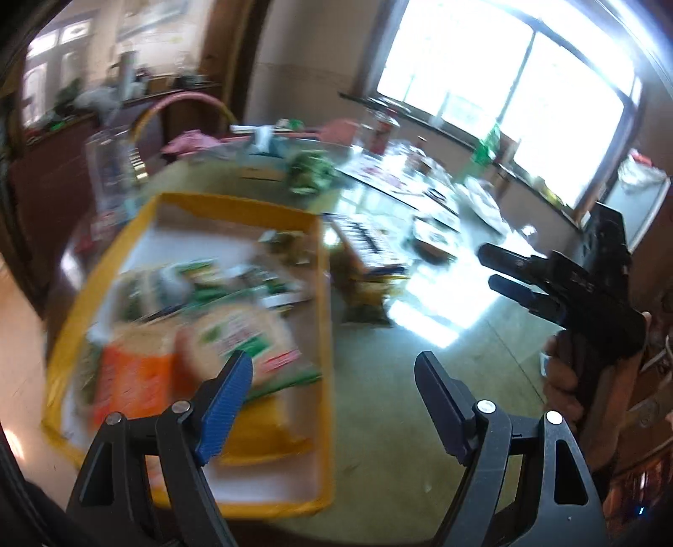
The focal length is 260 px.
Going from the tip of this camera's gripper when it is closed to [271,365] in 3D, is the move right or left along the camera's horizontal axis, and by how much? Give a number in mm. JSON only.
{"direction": "left", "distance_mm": 42}

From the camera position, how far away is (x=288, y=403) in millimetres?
195

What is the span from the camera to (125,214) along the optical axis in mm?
290

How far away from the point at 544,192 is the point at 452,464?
5.772ft

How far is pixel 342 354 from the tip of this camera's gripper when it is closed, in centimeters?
15.0

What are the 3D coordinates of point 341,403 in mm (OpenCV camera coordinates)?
(8, 118, 239)

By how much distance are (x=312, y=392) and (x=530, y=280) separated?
0.636 ft

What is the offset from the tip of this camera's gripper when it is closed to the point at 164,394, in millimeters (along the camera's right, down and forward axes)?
(-111, 38, 4)

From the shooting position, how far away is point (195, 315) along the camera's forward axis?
7.00 inches

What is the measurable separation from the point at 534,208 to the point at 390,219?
1490 mm

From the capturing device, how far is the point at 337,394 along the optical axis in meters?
0.245

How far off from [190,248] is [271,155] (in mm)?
236

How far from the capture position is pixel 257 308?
199mm

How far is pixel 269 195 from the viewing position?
41.1cm

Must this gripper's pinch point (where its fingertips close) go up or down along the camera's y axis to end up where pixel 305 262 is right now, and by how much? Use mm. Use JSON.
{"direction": "up", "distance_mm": 59}

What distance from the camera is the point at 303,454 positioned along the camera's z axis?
16.6cm

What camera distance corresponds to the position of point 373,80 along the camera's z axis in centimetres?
128.2

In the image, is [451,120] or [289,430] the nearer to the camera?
[289,430]

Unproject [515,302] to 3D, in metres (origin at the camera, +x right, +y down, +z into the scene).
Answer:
(0.383, 0.037, 0.450)

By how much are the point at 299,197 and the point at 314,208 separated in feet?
0.119

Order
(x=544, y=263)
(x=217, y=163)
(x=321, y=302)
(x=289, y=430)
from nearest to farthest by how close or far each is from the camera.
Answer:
(x=544, y=263) → (x=289, y=430) → (x=321, y=302) → (x=217, y=163)

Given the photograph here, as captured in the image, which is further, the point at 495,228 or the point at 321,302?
the point at 495,228

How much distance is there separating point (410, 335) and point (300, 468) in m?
0.209

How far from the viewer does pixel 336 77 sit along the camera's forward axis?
1298 millimetres

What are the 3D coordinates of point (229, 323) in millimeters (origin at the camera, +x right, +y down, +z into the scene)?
(-77, 29, 180)

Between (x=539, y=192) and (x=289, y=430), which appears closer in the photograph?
(x=289, y=430)

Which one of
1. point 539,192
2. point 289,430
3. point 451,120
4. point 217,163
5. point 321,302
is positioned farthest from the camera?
point 451,120
